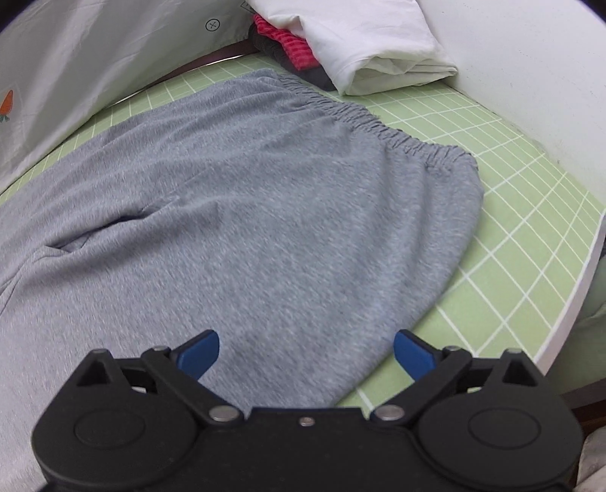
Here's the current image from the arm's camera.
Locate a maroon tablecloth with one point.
I can't spot any maroon tablecloth.
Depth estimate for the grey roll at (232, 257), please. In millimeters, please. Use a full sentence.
This image doesn't seem to have a grey roll in it.
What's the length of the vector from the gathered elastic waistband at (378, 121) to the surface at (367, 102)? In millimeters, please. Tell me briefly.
Looks like 88 millimeters.
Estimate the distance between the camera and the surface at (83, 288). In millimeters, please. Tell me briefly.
Its depth is about 171 millimeters.
